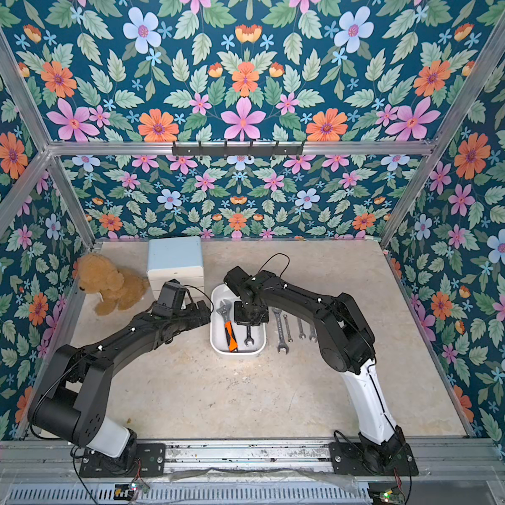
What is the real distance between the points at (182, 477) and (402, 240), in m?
1.066
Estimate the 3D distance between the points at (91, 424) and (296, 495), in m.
0.530
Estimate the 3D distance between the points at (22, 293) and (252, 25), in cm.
92.3
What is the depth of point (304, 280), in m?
1.118
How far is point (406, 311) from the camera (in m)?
1.031
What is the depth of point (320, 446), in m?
0.782
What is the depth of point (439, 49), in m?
0.767
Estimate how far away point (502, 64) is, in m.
0.750
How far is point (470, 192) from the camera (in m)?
0.845
